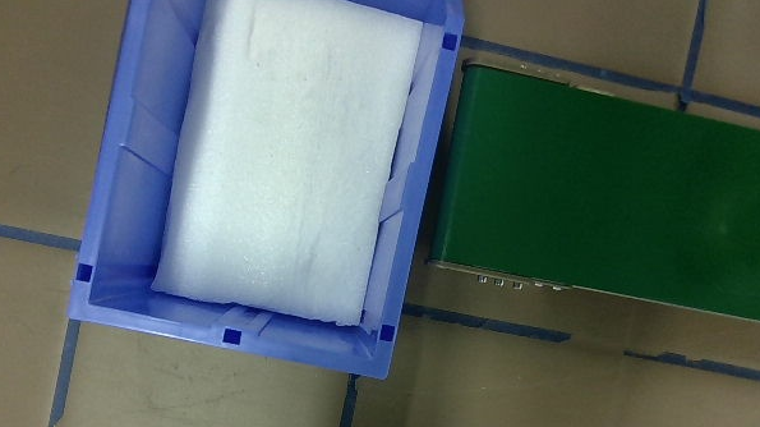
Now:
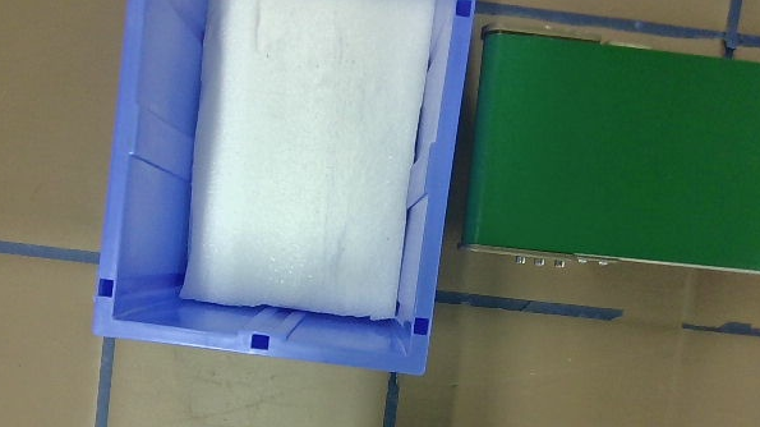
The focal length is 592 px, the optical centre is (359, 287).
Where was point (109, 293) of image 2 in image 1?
[87, 278]
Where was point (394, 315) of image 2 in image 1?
[359, 322]
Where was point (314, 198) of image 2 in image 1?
[292, 204]
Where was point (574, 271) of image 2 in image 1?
[530, 294]
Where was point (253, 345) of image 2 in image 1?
[225, 339]
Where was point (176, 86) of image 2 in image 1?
[168, 84]
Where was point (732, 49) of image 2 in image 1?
[685, 103]
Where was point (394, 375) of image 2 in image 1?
[354, 379]
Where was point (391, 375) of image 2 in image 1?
[351, 379]
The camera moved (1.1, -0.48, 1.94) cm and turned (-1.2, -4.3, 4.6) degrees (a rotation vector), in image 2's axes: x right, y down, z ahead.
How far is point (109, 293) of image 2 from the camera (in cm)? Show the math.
Match in image 1: (87, 278)
Lens distortion: small
With the camera's turn undone = (87, 278) rotated by (1.2, 4.3, -4.6) degrees = (139, 286)
Shift in x = 139 - 109 = 30 px
Pixels from centre = 139 - 359 = -220 px
Depth = (focal length × move right - pixels from centre × move ahead) / shift = (592 × 1.1 - (-220) × 1.94) / 30 = (651.2 - (-426.8)) / 30 = 1078 / 30 = 35.9 cm
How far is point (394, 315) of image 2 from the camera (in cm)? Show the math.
Match in image 1: (359, 322)
Lens distortion: small
With the camera's turn undone = (359, 322) rotated by (1.2, 4.3, -4.6) degrees = (406, 308)
Shift in x = 406 - 394 = 12 px
Pixels from centre = 406 - 359 = 47 px
Depth = (focal length × move right - pixels from centre × move ahead) / shift = (592 × 1.1 - 47 × 1.94) / 12 = (651.2 - 91.18) / 12 = 560.02 / 12 = 46.7 cm
